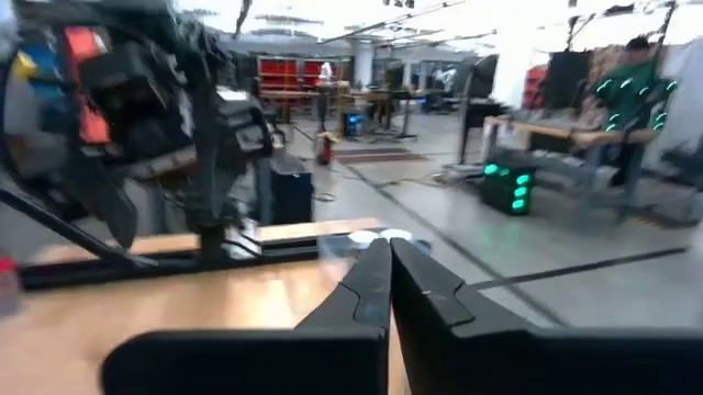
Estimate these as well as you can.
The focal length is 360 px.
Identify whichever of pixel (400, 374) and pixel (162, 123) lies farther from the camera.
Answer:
pixel (400, 374)
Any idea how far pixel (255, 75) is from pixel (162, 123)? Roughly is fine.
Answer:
roughly 554 cm
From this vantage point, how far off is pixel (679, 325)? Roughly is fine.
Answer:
roughly 190 cm
